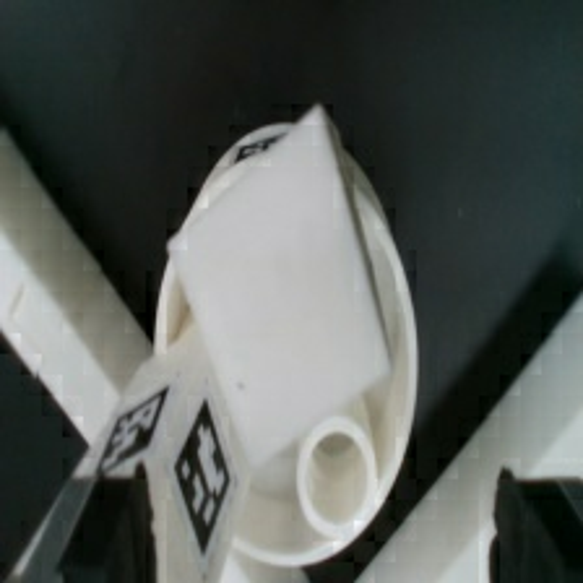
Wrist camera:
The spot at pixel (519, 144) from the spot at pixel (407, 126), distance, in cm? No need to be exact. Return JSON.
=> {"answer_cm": 5}
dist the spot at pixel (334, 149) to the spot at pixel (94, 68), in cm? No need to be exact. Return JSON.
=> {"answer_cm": 13}
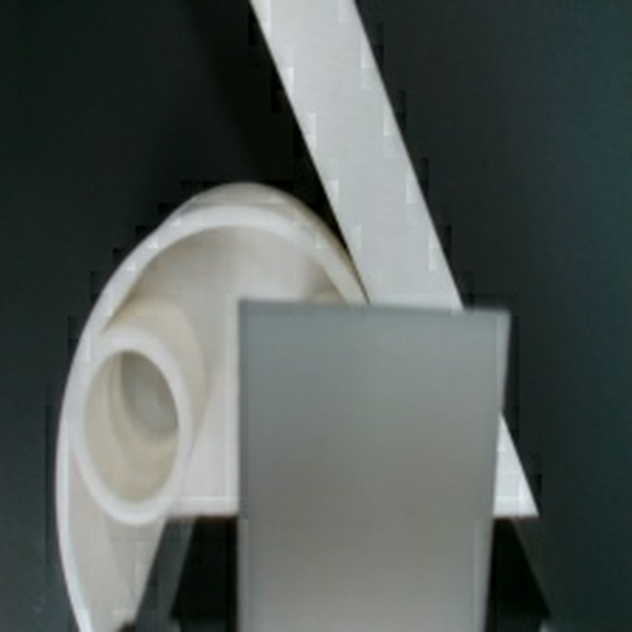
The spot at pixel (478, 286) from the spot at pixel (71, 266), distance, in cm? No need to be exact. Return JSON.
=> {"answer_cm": 13}
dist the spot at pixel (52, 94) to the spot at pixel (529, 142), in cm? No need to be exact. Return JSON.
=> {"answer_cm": 15}
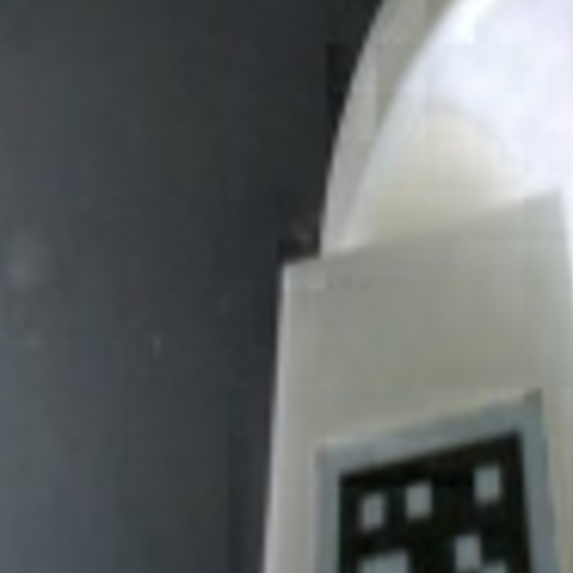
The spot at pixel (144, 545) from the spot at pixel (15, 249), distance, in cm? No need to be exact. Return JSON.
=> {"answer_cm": 4}
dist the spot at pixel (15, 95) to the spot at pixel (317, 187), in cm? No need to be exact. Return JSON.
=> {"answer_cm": 5}
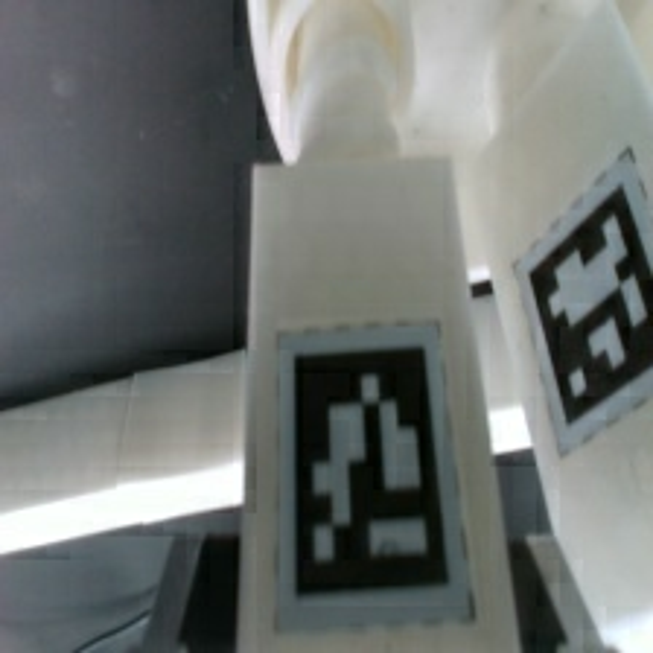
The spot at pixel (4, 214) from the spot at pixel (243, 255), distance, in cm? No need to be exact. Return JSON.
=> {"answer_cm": 8}
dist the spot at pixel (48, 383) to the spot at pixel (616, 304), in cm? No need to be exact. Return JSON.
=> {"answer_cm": 22}
